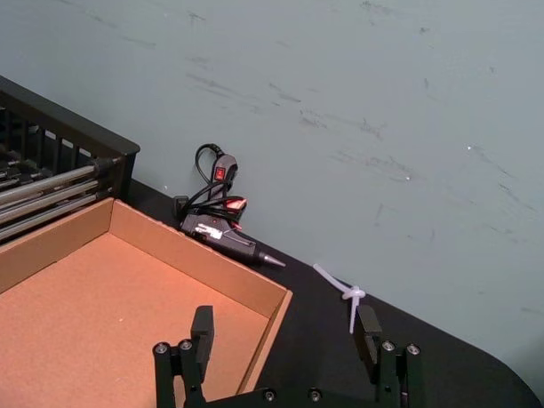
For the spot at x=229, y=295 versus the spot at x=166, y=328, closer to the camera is the spot at x=166, y=328.
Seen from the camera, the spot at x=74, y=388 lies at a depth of 21.9 cm.
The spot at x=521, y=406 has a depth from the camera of 34.9 cm.
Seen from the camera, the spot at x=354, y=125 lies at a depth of 36.3 cm.
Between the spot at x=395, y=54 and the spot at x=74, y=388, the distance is 37.0 cm.
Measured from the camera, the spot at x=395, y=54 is 32.9 cm away.
